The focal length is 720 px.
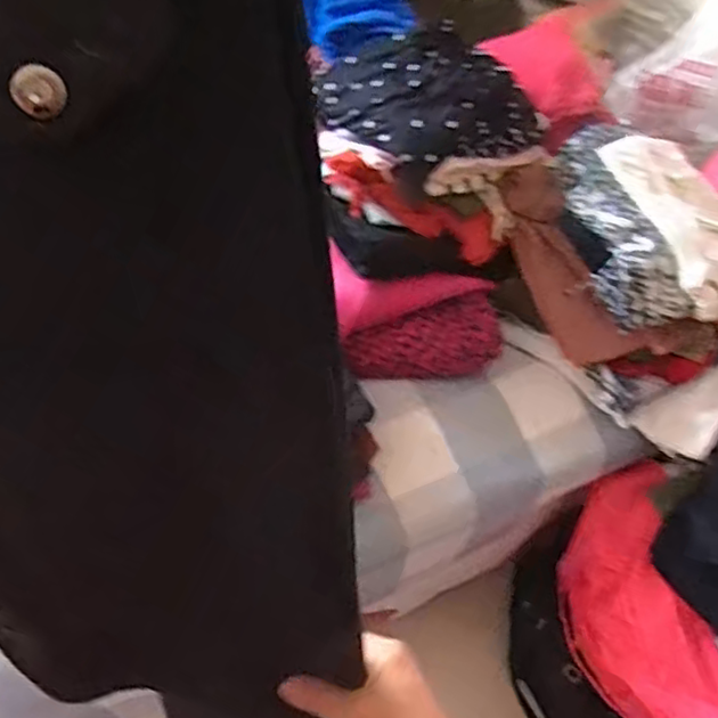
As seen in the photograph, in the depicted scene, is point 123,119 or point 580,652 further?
point 580,652

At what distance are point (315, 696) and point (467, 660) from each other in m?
0.89

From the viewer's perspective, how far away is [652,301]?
2.833ft

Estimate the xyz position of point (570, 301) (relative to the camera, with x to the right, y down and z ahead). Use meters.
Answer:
(0.280, -0.076, 0.952)

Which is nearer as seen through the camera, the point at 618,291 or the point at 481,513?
the point at 618,291

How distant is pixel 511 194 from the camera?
994mm

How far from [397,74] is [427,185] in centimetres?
17.0

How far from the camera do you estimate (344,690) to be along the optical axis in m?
0.46

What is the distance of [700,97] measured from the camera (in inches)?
47.68

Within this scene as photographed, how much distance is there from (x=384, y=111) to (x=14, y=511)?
2.456 feet

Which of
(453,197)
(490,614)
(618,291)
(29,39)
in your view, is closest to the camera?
(29,39)

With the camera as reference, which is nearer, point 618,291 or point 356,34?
point 618,291

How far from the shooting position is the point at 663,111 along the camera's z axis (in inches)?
48.90

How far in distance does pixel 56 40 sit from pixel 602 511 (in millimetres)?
1045

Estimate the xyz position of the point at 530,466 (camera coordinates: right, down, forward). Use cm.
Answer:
(22.9, 14.4, 96.0)

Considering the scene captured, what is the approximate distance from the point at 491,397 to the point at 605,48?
2.886ft

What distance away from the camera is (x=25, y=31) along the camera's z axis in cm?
19.9

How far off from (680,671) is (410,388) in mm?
515

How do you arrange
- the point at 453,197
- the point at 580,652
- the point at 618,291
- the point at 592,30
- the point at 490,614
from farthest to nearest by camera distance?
the point at 592,30 > the point at 490,614 > the point at 580,652 > the point at 453,197 > the point at 618,291

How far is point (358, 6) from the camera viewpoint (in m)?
1.11

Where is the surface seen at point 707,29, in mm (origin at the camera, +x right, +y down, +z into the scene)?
(570, -540, 1176)

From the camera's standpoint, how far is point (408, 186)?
94.3 centimetres

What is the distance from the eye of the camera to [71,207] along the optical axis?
0.23 m
